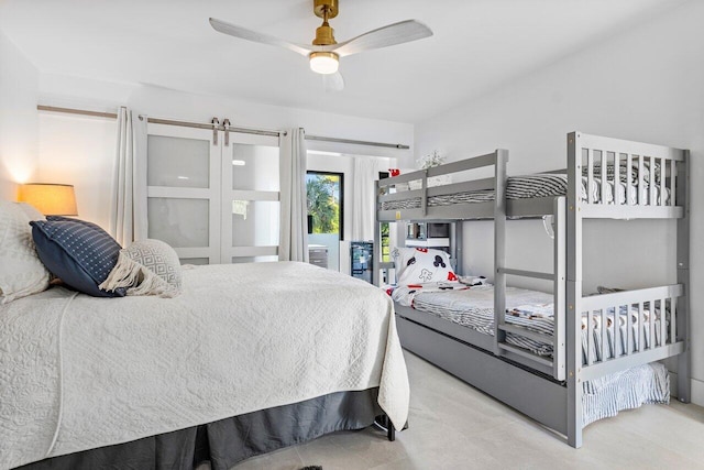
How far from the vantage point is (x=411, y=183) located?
3.43 meters

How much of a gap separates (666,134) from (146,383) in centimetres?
320

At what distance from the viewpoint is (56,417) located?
1.21 metres

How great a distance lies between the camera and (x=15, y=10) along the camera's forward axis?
2.35 meters

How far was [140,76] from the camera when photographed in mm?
3342

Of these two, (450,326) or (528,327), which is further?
(450,326)

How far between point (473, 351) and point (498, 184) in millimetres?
1135

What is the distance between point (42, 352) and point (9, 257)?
404mm

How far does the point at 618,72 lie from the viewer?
8.56ft

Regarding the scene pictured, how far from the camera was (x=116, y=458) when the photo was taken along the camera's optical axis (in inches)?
53.0

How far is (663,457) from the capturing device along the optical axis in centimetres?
171

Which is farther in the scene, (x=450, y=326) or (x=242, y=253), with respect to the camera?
(x=242, y=253)

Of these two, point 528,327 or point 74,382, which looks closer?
point 74,382

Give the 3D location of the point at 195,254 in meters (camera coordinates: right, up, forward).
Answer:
(-1.62, -0.20, 3.77)

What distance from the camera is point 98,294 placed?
56.6 inches

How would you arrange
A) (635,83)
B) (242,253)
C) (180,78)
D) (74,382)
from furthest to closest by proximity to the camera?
(242,253) > (180,78) > (635,83) > (74,382)

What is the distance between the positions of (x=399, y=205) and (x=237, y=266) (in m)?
1.64

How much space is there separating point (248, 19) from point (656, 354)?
327 cm

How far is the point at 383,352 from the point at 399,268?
1991mm

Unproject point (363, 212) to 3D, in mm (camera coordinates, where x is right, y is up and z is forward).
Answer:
(147, 280, 4645)

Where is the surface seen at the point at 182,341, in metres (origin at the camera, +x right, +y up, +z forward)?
(-0.65, -0.41, 1.40)

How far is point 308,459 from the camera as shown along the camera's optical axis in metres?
1.69

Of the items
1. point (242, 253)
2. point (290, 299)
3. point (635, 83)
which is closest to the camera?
point (290, 299)
